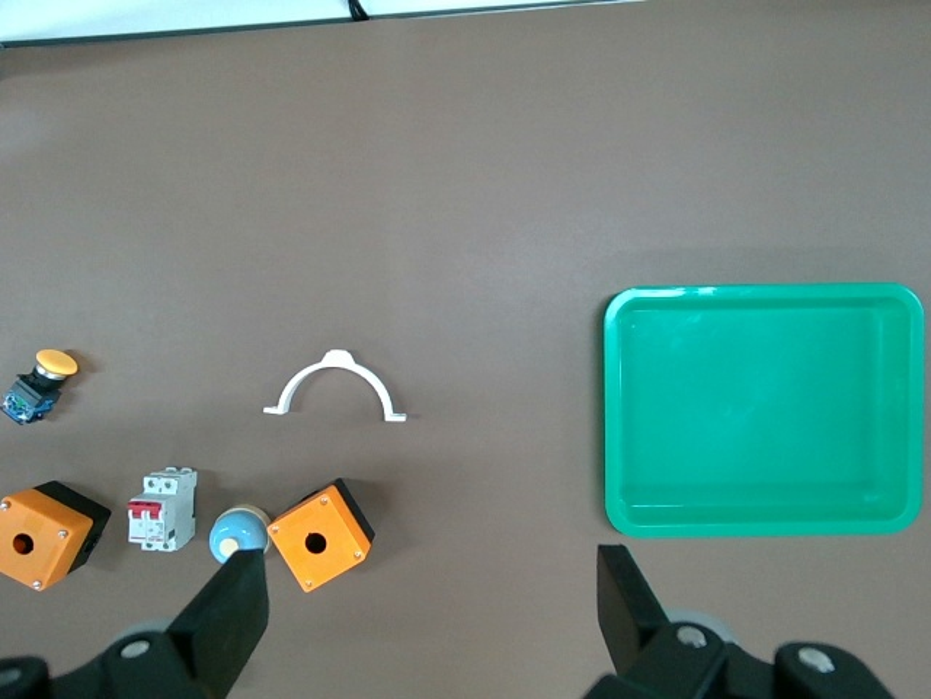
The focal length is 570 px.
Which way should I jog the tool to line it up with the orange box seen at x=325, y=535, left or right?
left
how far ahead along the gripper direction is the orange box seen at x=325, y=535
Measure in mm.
379
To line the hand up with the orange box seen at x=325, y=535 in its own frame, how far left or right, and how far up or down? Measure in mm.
129 left, then 167 down
